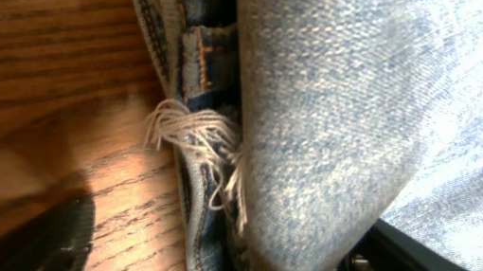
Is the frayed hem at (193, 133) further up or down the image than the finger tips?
Up.
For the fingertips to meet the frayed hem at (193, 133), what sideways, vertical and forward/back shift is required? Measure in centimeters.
Left by 0.4 centimetres, up by 3.2 centimetres, back by 0.6 centimetres.
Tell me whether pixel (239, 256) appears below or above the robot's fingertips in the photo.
Below.
